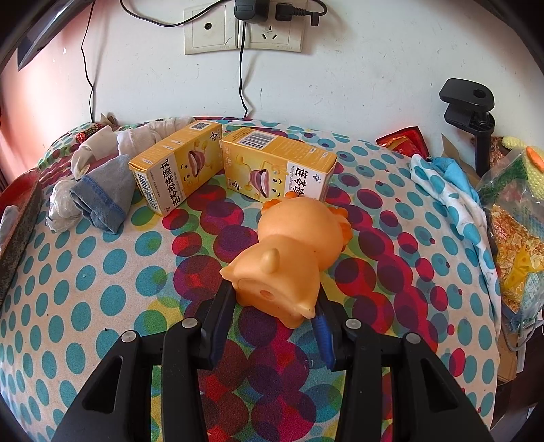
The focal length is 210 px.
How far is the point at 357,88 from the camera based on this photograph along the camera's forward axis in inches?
8.41

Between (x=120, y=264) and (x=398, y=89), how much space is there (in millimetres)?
365

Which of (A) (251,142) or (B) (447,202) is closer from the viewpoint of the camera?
(A) (251,142)

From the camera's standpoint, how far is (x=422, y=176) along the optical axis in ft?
0.654

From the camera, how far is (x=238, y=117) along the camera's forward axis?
0.284 meters

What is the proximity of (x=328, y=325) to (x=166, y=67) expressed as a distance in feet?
1.235

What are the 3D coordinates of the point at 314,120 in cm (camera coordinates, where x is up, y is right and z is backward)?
(15.9, 6.3, -26.7)

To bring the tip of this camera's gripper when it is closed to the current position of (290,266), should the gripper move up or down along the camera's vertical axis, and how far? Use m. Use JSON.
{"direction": "up", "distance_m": 0.022}

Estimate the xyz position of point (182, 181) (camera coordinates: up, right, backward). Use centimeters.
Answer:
(4.1, -7.2, -15.6)

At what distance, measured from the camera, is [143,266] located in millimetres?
129

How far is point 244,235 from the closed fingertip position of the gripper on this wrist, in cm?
4.5

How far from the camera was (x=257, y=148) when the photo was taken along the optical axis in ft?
0.449

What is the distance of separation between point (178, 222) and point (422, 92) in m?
0.340

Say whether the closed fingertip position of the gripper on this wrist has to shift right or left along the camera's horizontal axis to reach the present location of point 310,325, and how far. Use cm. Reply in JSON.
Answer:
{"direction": "right", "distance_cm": 2.2}

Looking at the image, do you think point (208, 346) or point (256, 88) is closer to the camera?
point (208, 346)

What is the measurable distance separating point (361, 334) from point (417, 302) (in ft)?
0.294

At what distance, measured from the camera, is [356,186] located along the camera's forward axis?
195 mm

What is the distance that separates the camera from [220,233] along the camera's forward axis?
15.1 centimetres

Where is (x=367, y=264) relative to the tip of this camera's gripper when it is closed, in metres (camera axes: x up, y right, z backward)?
(0.012, 0.069, -0.010)

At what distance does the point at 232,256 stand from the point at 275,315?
5.2 cm

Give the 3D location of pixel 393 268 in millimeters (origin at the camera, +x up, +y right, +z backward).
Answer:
(-28, 93, -137)

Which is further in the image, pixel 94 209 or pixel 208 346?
pixel 94 209

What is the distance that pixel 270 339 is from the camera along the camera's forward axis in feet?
0.348

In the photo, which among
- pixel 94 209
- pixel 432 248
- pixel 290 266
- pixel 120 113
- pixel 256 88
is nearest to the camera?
pixel 290 266

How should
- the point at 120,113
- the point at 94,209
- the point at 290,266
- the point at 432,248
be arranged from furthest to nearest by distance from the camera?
the point at 120,113
the point at 432,248
the point at 94,209
the point at 290,266

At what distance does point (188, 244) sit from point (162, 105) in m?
0.291

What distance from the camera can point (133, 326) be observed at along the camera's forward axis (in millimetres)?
101
